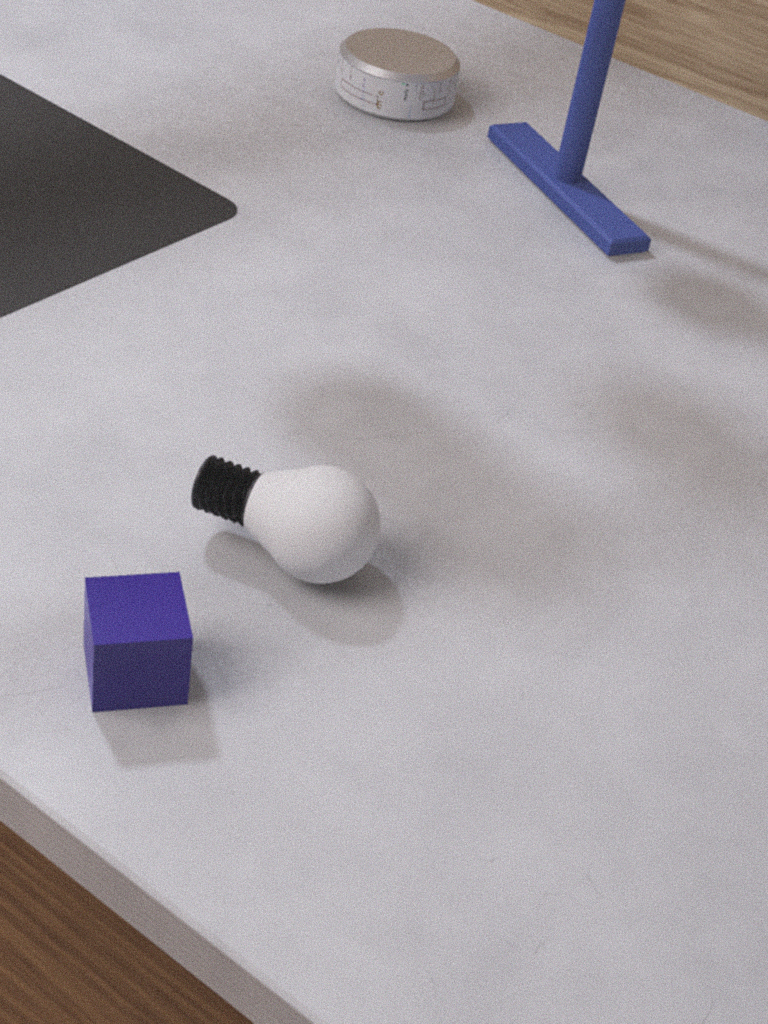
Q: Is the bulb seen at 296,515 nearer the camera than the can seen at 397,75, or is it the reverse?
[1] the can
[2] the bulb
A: [2]
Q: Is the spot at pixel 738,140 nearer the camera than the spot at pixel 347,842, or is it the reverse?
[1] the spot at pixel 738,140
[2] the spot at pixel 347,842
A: [2]
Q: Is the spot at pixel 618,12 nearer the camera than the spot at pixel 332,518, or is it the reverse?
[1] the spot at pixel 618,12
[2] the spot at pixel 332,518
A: [2]
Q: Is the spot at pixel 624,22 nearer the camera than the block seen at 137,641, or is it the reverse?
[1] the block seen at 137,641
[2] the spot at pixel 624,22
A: [1]
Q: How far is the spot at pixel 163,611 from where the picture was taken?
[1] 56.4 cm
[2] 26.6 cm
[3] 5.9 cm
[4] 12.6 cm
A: [1]
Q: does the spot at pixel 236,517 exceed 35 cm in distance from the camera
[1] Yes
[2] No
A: [1]
